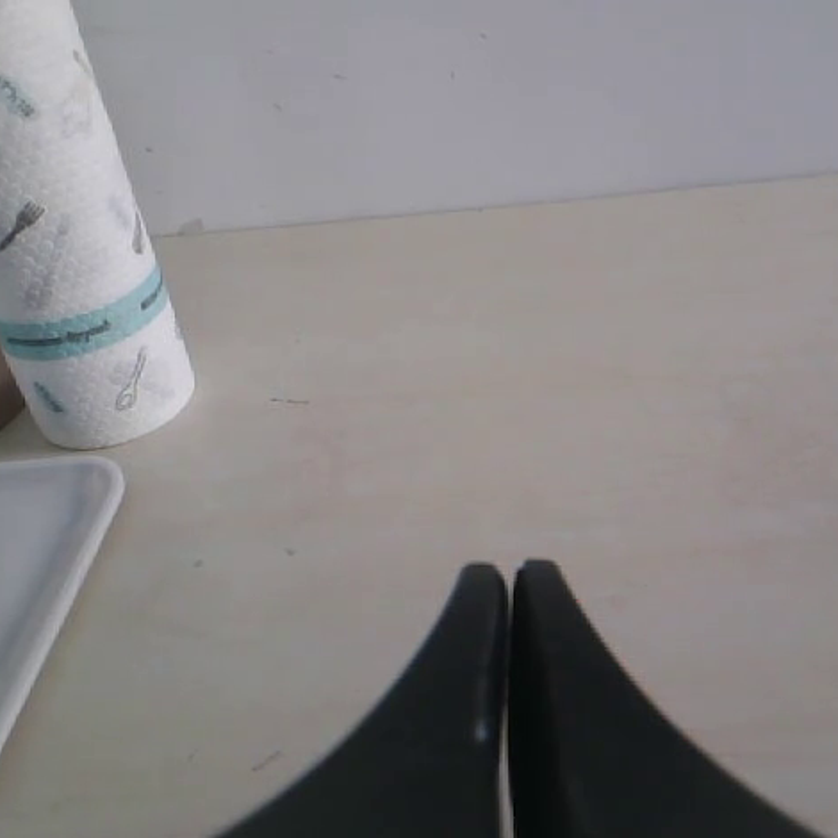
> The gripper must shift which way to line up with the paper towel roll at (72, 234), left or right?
It's left for the paper towel roll at (72, 234).
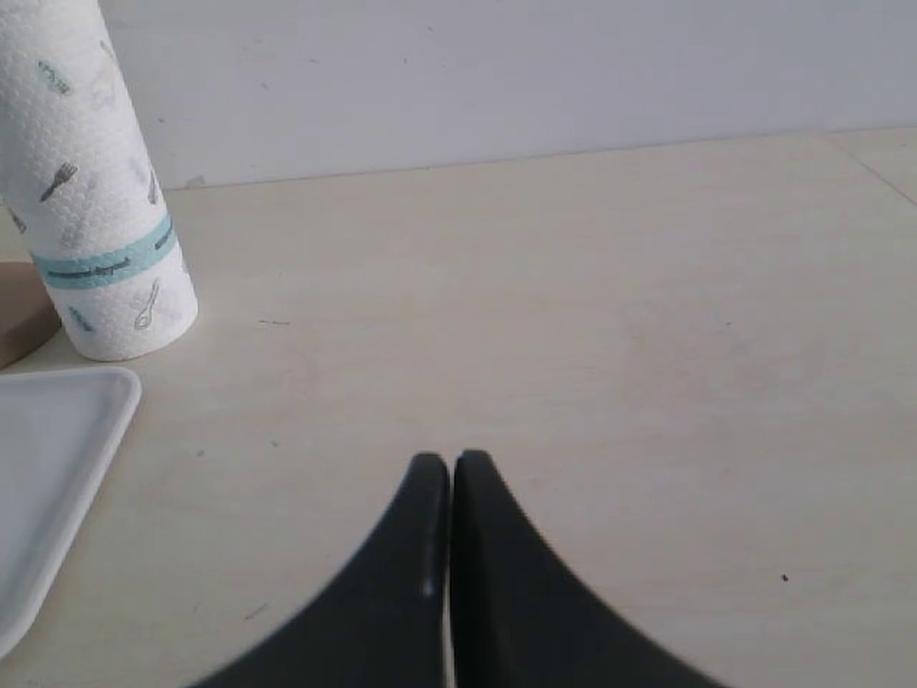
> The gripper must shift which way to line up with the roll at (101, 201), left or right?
It's left for the roll at (101, 201).
